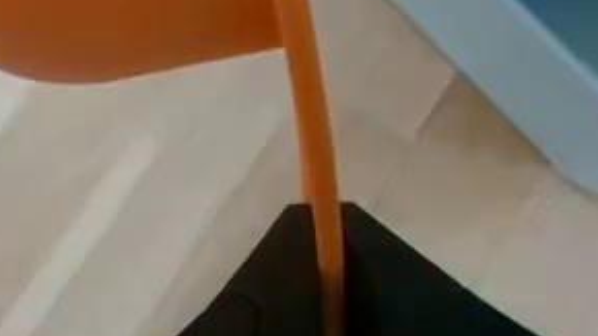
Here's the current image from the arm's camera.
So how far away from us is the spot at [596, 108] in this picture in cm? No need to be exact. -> 19
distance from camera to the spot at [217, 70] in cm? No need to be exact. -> 27
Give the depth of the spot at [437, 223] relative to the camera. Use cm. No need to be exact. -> 26
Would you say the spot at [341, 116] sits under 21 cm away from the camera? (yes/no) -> No.
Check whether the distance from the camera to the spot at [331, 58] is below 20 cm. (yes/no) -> No.
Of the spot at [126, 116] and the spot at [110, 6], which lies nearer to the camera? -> spot at [110, 6]
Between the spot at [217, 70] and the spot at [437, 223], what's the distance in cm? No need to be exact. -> 10
